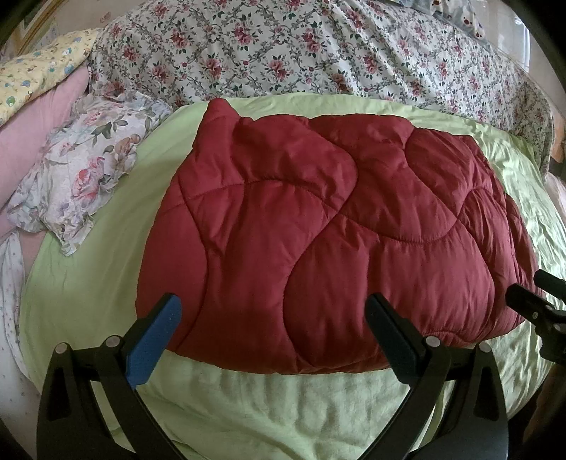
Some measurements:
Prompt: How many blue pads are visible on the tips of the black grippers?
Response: Two blue pads

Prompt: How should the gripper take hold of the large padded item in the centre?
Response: It should pinch a loose fold near the edge and lift slowly to avoid pulling the stitching.

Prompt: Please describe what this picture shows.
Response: A dark red quilted item lies on light green fabric, surrounded by floral and pink fabrics, with black robotic grippers in the foreground.

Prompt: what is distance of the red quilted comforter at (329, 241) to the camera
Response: 16 centimetres.

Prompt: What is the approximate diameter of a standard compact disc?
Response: About 12 centimetres

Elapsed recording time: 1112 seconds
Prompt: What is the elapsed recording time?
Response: 1112 seconds

